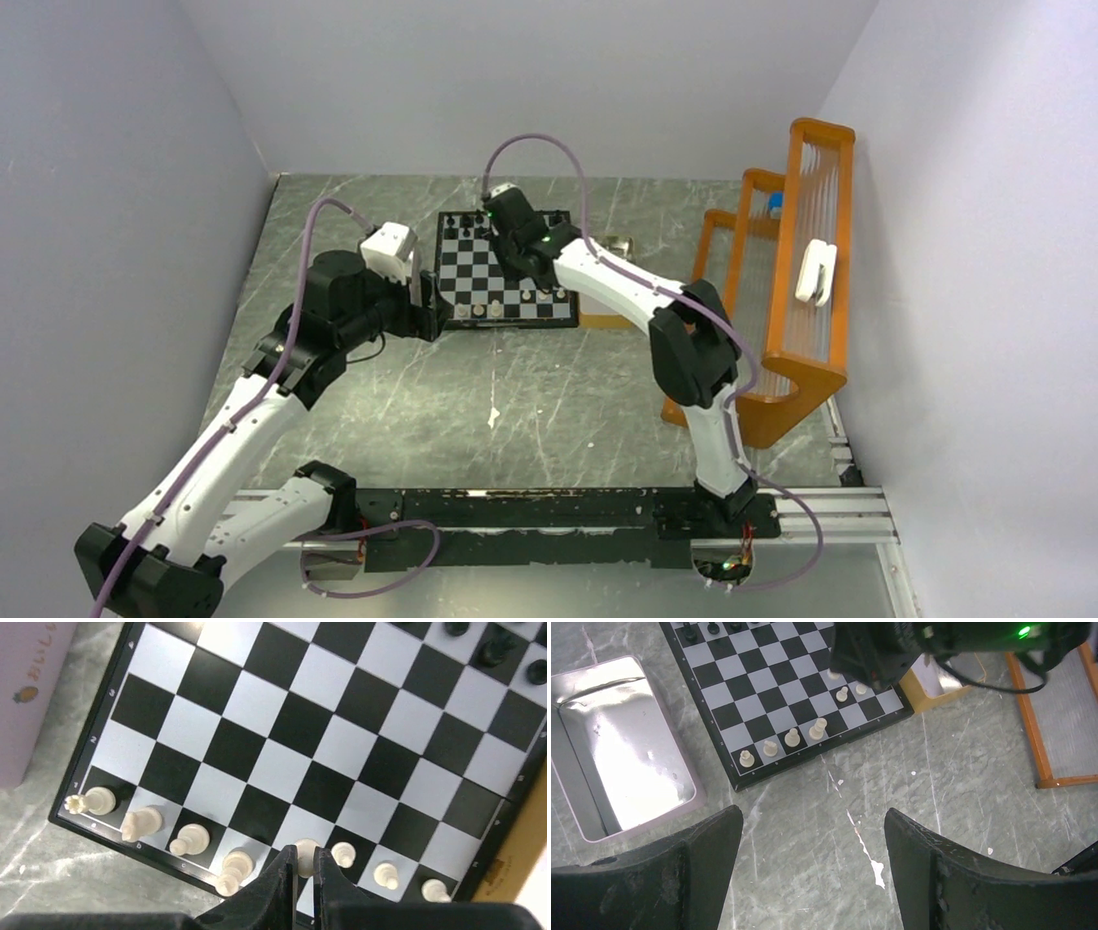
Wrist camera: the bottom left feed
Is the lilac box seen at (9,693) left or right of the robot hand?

Should be left.

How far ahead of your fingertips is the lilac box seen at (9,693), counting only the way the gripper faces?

About 98 millimetres along the axis.

